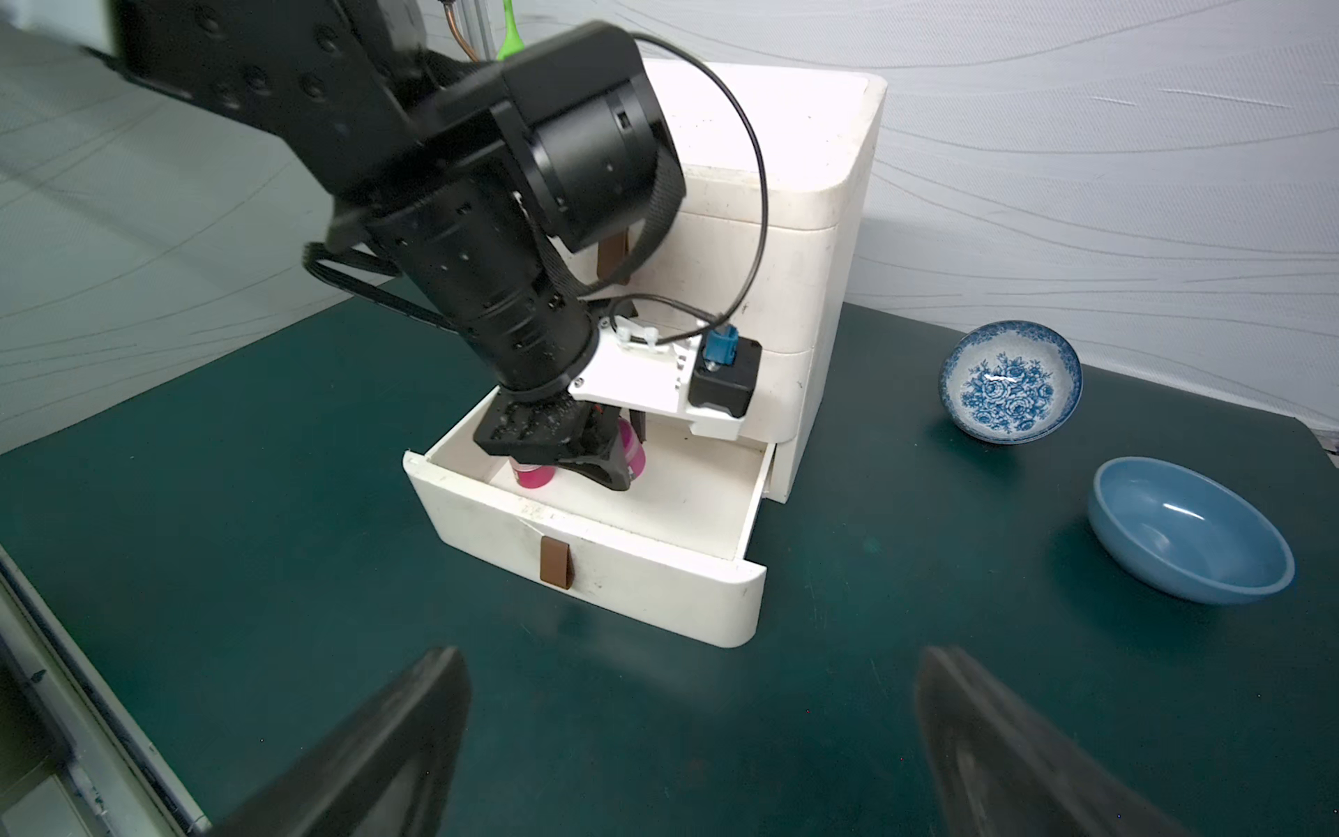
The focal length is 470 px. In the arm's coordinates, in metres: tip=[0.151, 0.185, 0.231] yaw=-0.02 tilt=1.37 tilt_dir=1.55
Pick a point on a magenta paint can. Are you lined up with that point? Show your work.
Magenta paint can: at (632, 448)
Going straight down, the gripper lands: below the picture
Gap right in the picture: about -0.032 m
Gap up in the picture: about 0.200 m
Picture right, in the arm's axes = (cos(yaw), sin(yaw)) = (cos(-0.02), sin(-0.02)) = (1.000, -0.020)
Picture up, in the arm's axes = (-sin(yaw), cos(yaw)) = (0.020, 1.000)
Move = gap right * picture right + gap up * picture up = -0.032 * (1.000, -0.020) + 0.200 * (0.020, 1.000) = (-0.028, 0.201) m
Target = tip + move = (0.151, 0.185) + (-0.028, 0.201) = (0.123, 0.386) m
Distance to move = sqrt((-0.028)^2 + 0.201^2) = 0.203 m
Lined up (within 0.02 m)? 0.203 >= 0.02, so no
